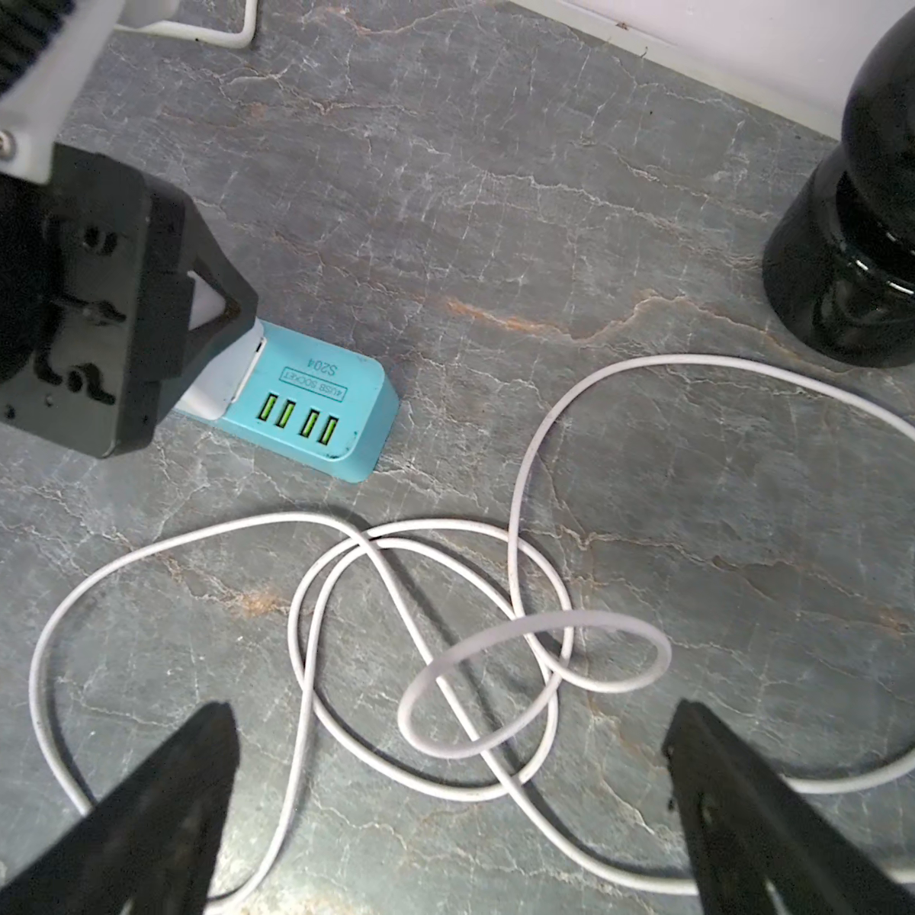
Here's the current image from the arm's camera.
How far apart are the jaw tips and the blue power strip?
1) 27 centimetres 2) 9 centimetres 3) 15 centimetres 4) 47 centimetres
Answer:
3
